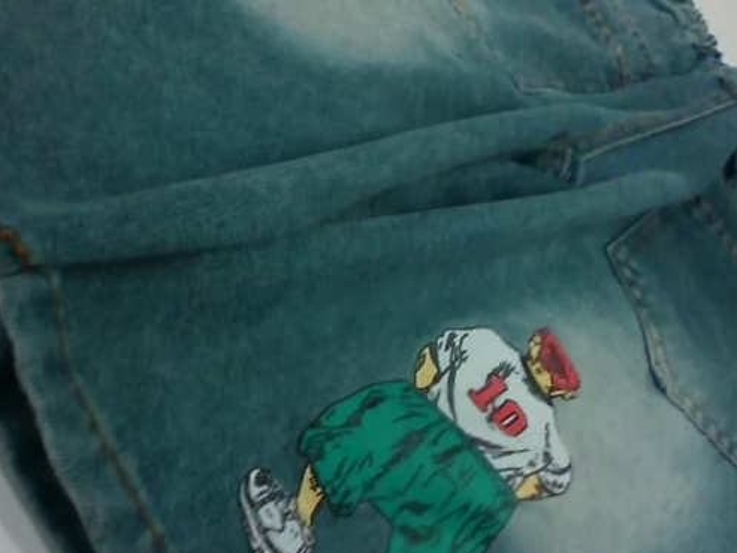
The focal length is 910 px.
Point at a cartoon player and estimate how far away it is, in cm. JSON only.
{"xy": [444, 449], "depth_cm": 25.3}
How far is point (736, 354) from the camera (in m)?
0.395
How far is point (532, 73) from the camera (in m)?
0.385
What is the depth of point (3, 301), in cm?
17.6
